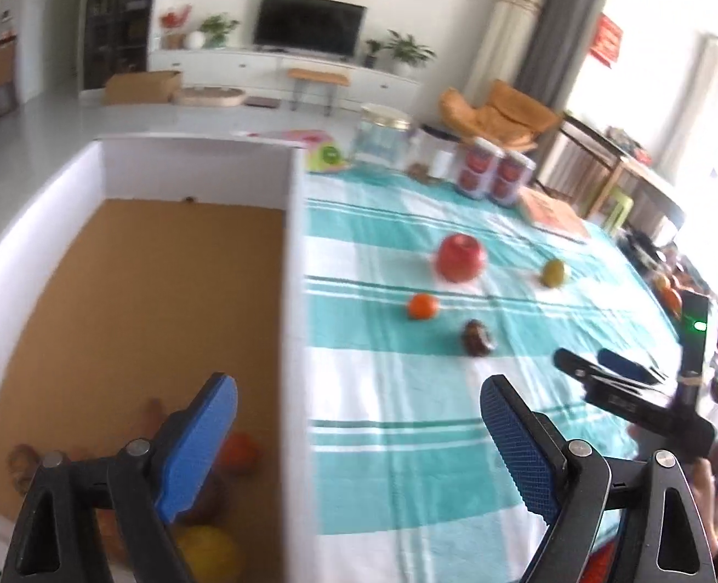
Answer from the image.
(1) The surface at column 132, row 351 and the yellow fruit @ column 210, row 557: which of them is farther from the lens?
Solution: The surface at column 132, row 351
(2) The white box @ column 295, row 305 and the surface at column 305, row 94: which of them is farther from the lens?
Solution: The surface at column 305, row 94
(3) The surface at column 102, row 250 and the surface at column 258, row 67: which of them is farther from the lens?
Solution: The surface at column 258, row 67
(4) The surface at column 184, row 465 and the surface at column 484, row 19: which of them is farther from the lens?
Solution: The surface at column 484, row 19
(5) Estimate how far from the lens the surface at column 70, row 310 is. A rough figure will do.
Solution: ~0.25m
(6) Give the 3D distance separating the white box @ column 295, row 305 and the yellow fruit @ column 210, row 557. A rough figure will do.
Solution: ~0.18m
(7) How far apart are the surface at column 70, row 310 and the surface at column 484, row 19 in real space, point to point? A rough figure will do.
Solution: ~3.37m
